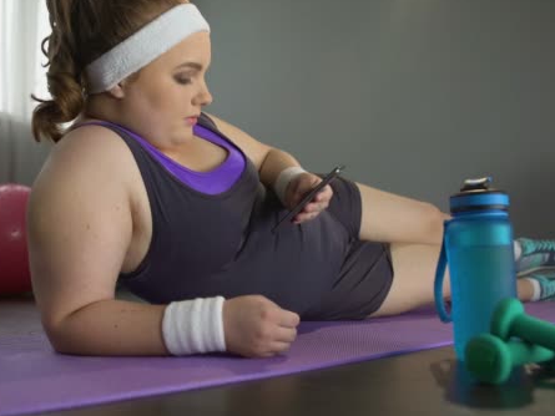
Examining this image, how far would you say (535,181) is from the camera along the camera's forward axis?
8.76 feet

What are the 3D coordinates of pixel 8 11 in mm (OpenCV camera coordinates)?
(-1251, -912, 2821)

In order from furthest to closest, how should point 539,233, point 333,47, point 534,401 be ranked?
point 333,47, point 539,233, point 534,401

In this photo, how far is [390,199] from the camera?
1294mm

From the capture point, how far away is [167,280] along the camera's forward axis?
93cm

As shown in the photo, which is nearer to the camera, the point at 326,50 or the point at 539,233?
the point at 539,233

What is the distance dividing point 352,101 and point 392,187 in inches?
19.7

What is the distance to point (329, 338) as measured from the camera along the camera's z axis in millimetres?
945

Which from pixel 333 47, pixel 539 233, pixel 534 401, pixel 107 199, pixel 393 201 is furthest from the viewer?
pixel 333 47

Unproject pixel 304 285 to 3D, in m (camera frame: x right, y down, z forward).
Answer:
(0.05, 0.13, 1.04)

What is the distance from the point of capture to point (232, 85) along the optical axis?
351cm

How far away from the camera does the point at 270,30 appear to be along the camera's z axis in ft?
11.2

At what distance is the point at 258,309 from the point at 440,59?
244 centimetres

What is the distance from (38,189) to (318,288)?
1.66ft

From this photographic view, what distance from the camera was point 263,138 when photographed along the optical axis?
11.1 feet

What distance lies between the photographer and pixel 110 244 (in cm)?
79

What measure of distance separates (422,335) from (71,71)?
26.2 inches

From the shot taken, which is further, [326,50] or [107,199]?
[326,50]

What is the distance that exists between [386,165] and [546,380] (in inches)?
94.6

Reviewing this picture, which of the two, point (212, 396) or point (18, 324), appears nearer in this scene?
point (212, 396)

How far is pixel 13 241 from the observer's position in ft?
7.42

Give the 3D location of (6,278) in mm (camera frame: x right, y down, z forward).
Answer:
(-1028, 268, 2311)

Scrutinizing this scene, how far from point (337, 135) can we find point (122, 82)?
7.71ft
